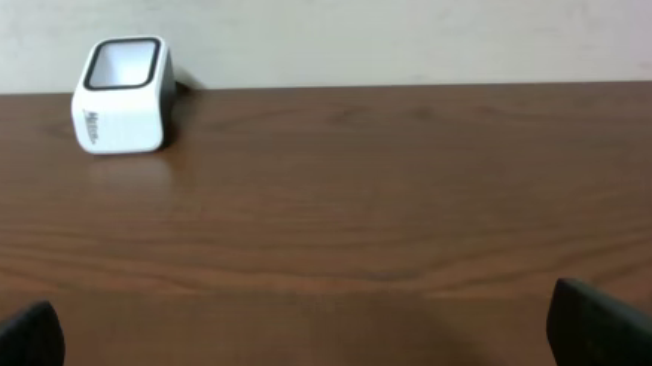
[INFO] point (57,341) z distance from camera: 0.089 m
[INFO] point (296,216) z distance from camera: 0.390 m
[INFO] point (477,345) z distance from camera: 0.290 m
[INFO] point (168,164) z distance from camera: 0.458 m
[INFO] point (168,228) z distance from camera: 0.380 m
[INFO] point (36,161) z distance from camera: 0.466 m
